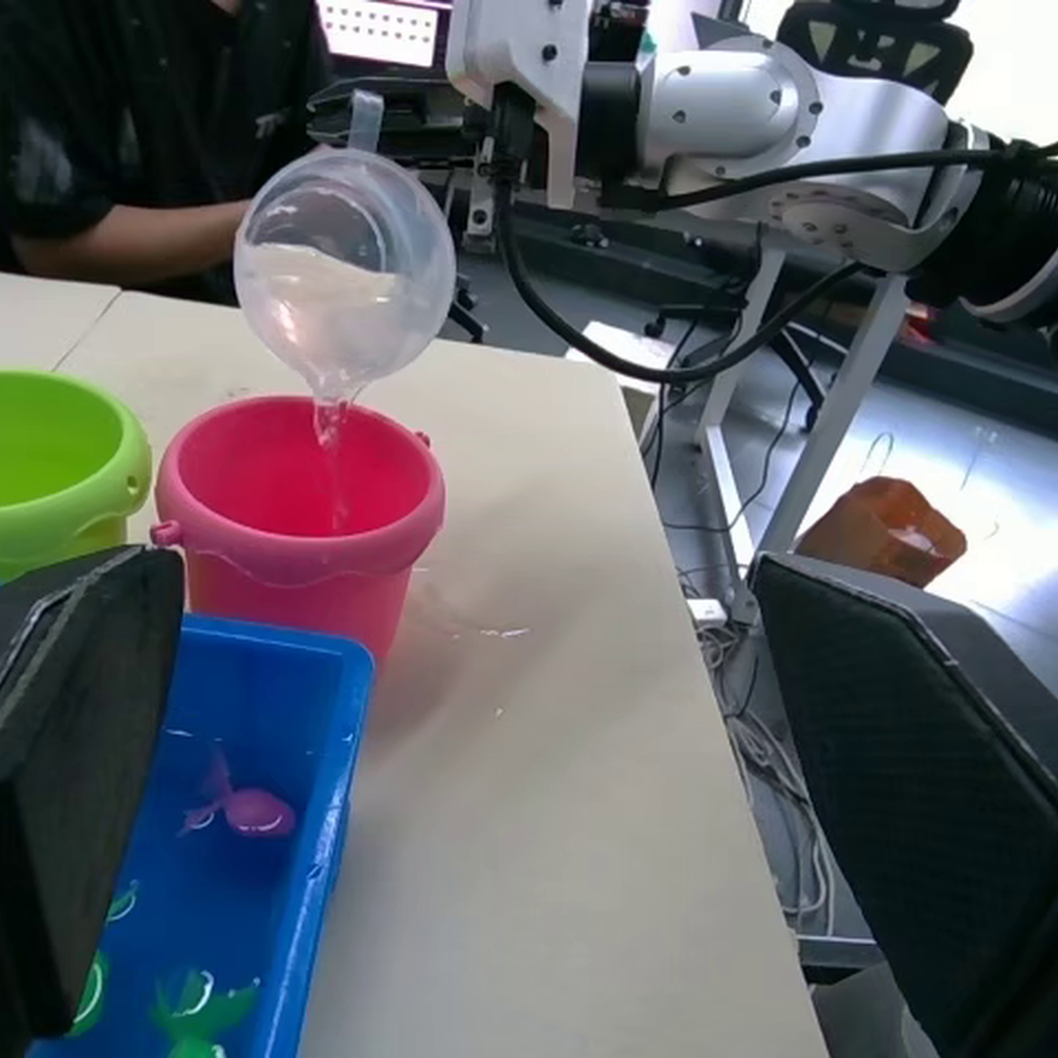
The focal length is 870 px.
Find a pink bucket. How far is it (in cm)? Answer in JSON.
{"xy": [243, 494], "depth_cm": 37.3}
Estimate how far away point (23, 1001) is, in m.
0.066
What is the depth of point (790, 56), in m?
0.316
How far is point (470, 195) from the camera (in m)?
0.336
